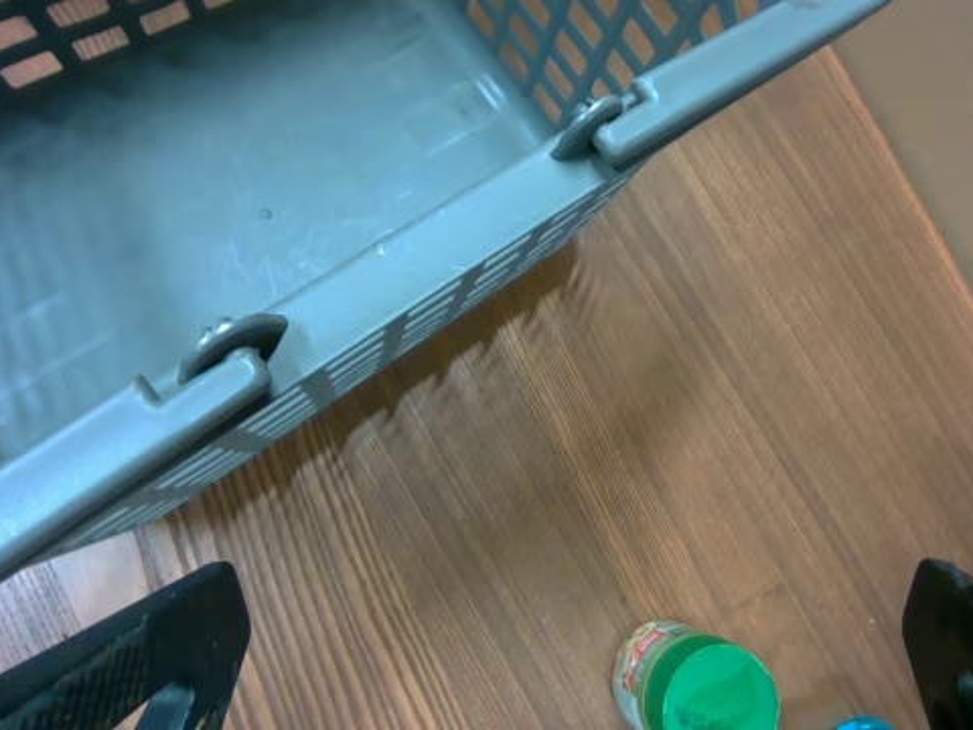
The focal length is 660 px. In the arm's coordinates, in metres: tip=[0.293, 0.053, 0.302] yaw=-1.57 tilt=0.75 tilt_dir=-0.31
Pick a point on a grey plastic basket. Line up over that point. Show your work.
Grey plastic basket: pixel (296, 165)
Spot straight below the gripper: (429, 548)
Offset right in the image ≈ -0.096 m
Offset up in the image ≈ 0.221 m
Image right, in the arm's axes = (cos(yaw), sin(yaw)) = (cos(-1.57), sin(-1.57)) = (0.001, -1.000)
Image up, in the arm's axes = (-sin(yaw), cos(yaw)) = (1.000, 0.001)
Move = offset right * image right + offset up * image up = -0.096 * (0.001, -1.000) + 0.221 * (1.000, 0.001) = (0.221, 0.096) m
New position = tip + move = (0.293, 0.053) + (0.221, 0.096) = (0.514, 0.149) m
Length of the move = sqrt(0.221^2 + 0.096^2) = 0.241 m
Lined up to begin with (within 0.02 m)? 0.241 >= 0.02, so no
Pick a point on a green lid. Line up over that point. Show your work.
Green lid: pixel (720, 698)
Spot straight below the gripper: (429, 548)
Offset right in the image ≈ 0.144 m
Offset up in the image ≈ -0.071 m
Image right, in the arm's axes = (cos(yaw), sin(yaw)) = (cos(-1.57), sin(-1.57)) = (0.001, -1.000)
Image up, in the arm's axes = (-sin(yaw), cos(yaw)) = (1.000, 0.001)
Move = offset right * image right + offset up * image up = 0.144 * (0.001, -1.000) + (-0.071) * (1.000, 0.001) = (-0.071, -0.144) m
New position = tip + move = (0.293, 0.053) + (-0.071, -0.144) = (0.222, -0.091) m
Length of the move = sqrt((-0.071)^2 + (-0.144)^2) = 0.161 m
Lined up to begin with (within 0.02 m)? 0.161 >= 0.02, so no
